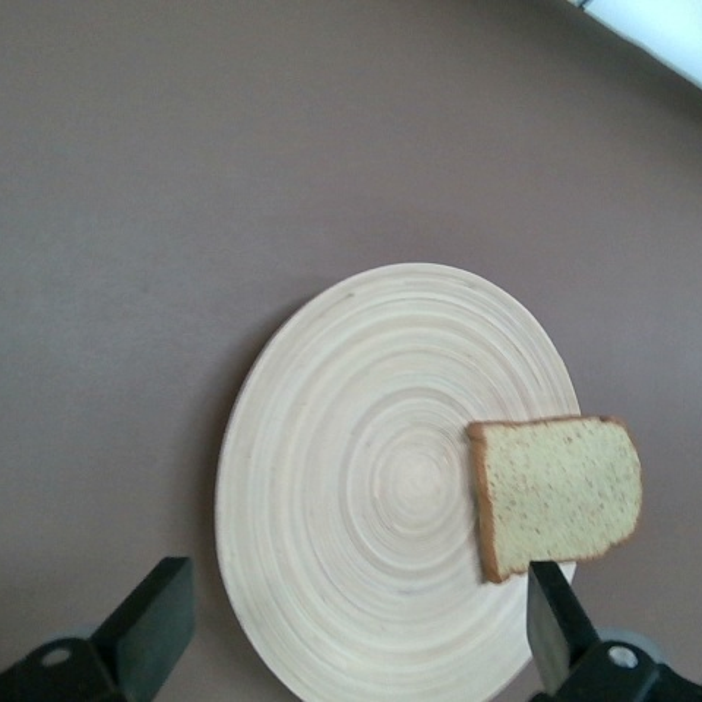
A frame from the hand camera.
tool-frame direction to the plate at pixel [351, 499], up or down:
Down.
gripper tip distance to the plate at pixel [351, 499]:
0.204 m.
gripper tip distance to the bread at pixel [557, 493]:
0.296 m.
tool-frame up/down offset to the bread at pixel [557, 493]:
Down: 0.063 m.
